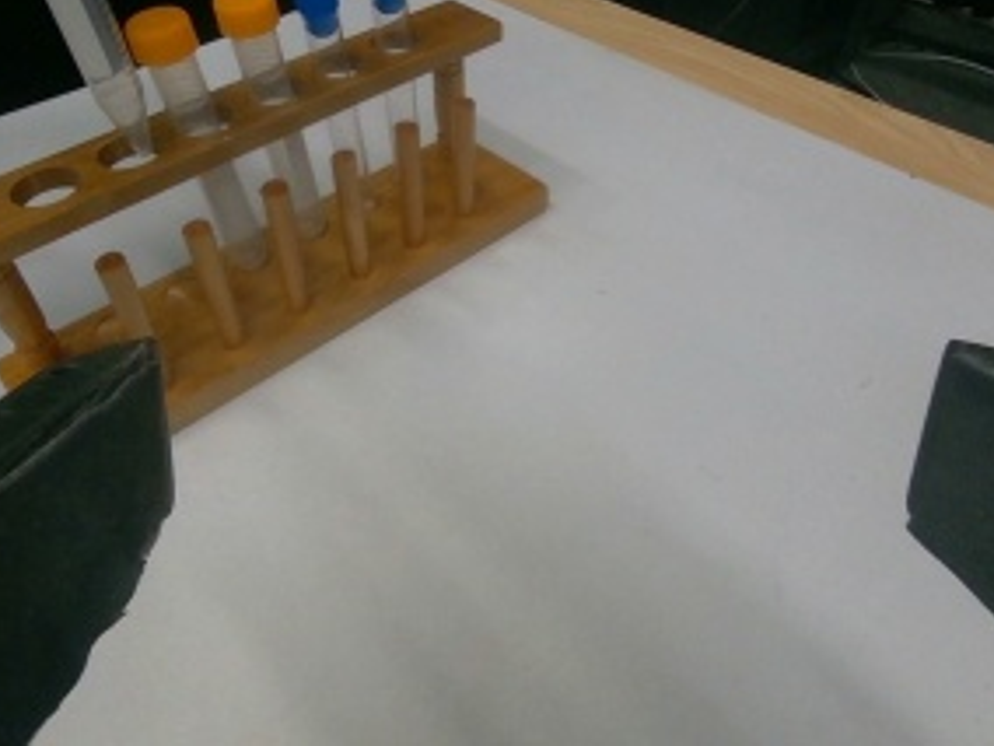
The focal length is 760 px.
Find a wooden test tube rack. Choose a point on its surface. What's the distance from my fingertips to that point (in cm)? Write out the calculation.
Where the fingertips would meet: pixel (520, 369), depth ≈ 11.2 cm
Wooden test tube rack: pixel (236, 320), depth ≈ 28.5 cm
Ahead = object depth - fingertip depth = 28.5 - 11.2 = 17.3 cm
Right of the fingertips ≈ -9.3 cm
Down from the fingertips ≈ -0.8 cm
Straight-line distance = sqrt(ahead^2 + right^2 + down^2) = sqrt(17.3^2 + (-9.3)^2 + (-0.8)^2) = 19.7 cm
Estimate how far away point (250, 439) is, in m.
0.28
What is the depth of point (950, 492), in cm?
8.1
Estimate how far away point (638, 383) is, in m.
0.29
